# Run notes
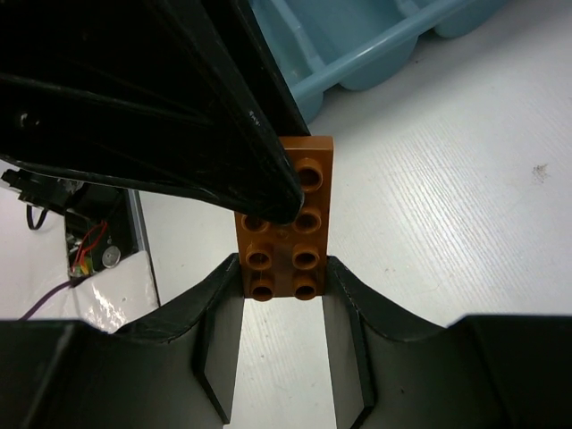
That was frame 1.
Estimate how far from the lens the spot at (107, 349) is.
roughly 1.7 inches
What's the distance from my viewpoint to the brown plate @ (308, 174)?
roughly 4.3 inches
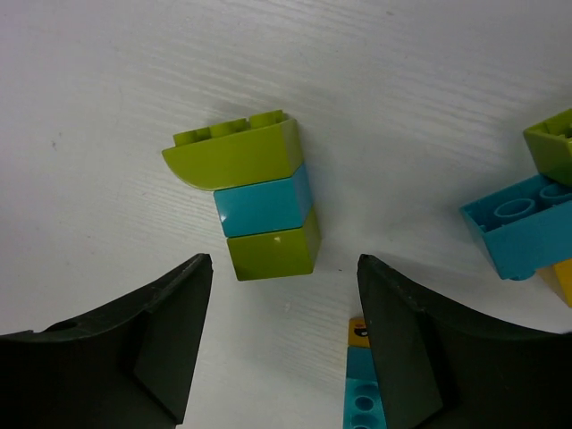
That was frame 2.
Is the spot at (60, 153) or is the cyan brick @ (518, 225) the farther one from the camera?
the spot at (60, 153)
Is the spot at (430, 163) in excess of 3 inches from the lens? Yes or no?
yes
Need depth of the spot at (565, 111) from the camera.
roughly 4.8 inches
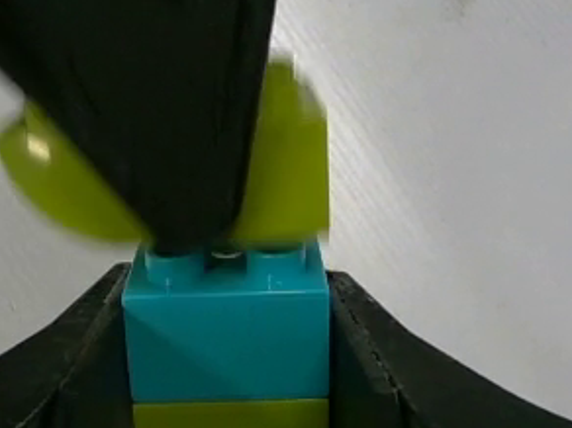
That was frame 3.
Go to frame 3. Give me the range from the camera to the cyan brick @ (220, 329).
roughly 4.6 inches
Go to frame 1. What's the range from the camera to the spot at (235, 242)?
roughly 16.8 inches
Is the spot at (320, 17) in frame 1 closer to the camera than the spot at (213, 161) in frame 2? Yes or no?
no
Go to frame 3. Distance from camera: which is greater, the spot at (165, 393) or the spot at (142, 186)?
the spot at (165, 393)
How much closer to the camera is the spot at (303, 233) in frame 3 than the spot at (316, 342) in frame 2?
2.7 inches
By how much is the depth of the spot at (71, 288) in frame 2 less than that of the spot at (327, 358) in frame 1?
5.5 inches
